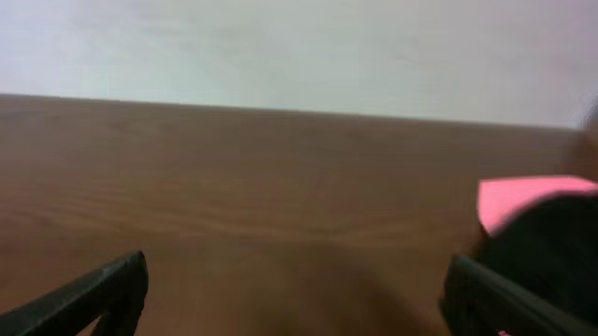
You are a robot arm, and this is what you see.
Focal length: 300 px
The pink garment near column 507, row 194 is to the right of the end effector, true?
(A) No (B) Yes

B

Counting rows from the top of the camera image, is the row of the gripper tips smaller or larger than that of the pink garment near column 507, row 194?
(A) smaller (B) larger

B

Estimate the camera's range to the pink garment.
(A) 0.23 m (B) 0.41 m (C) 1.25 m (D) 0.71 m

B

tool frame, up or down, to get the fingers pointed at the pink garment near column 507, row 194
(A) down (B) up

A

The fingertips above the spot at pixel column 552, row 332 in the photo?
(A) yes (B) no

A

